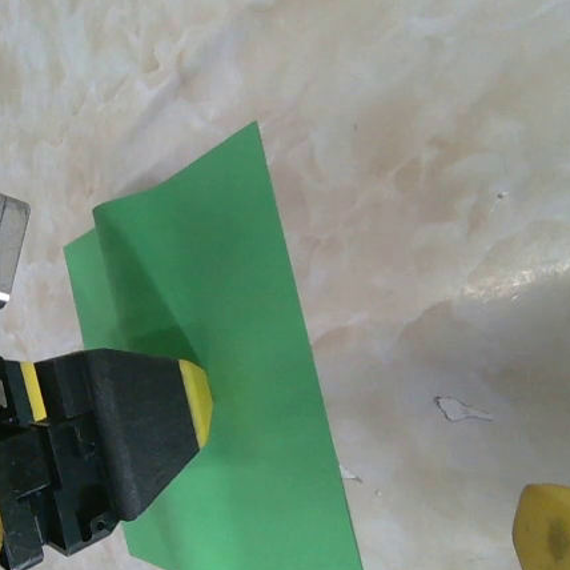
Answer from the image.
How big is the sideways gap from the hand to the small white fleck at [461, 410], and which way? In centimeters, please.
right by 5.8
What is the forward (approach-axis) distance from the jaw tips to the small white fleck at [461, 410]? In centimeters, please.
5.2
